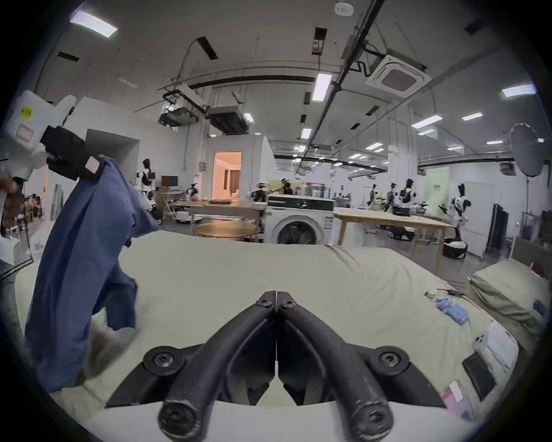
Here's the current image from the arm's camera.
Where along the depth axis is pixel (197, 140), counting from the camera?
524.3 cm

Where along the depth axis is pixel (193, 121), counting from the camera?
480.8 cm

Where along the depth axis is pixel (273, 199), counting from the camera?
135.5 cm

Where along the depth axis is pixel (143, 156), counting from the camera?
360.8 cm

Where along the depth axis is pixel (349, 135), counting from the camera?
798.8 cm

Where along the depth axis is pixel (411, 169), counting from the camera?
473.1 cm

